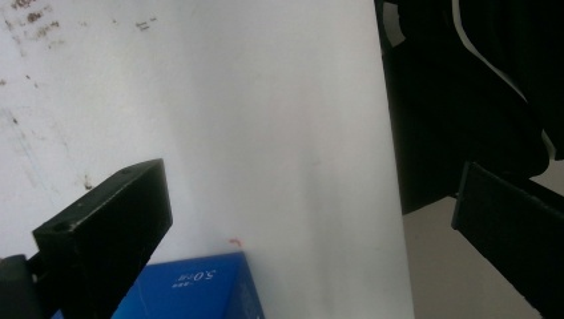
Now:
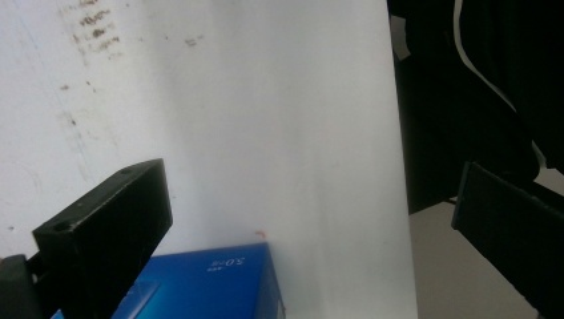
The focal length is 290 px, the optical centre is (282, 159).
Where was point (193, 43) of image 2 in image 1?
[145, 26]
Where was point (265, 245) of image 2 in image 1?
[241, 254]
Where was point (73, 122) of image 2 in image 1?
[15, 121]
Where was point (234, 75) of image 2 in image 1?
[195, 62]
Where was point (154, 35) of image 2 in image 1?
[100, 17]
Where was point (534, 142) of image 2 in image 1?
[544, 132]
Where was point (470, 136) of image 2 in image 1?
[471, 127]
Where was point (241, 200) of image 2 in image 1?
[212, 205]
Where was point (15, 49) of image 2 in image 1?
out of view
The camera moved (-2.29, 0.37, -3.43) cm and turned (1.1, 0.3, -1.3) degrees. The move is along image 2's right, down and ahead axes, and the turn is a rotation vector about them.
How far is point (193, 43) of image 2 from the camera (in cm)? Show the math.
Same point in image 1: (145, 26)
Lens distortion: small
Without the rotation = (145, 26) rotated by (-1.1, -0.3, 1.3) degrees = (147, 29)
Disparity in x = 147 - 193 = -46 px
Pixels from centre = 147 - 282 = -135 px
Depth = (focal length * move right - pixels from centre * move ahead) / disparity = (290 * (-2.29) - (-135) * (-3.43)) / (-46) = (-664.1 - 463.05) / (-46) = -1127.15 / (-46) = 24.5 cm
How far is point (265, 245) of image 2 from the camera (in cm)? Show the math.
Same point in image 1: (241, 254)
Lens distortion: small
Without the rotation = (241, 254) rotated by (-1.1, -0.3, 1.3) degrees = (237, 259)
Disparity in x = 237 - 265 = -28 px
Pixels from centre = 237 - 282 = -45 px
Depth = (focal length * move right - pixels from centre * move ahead) / disparity = (290 * (-2.29) - (-45) * (-3.43)) / (-28) = (-664.1 - 154.35) / (-28) = -818.45 / (-28) = 29.2 cm
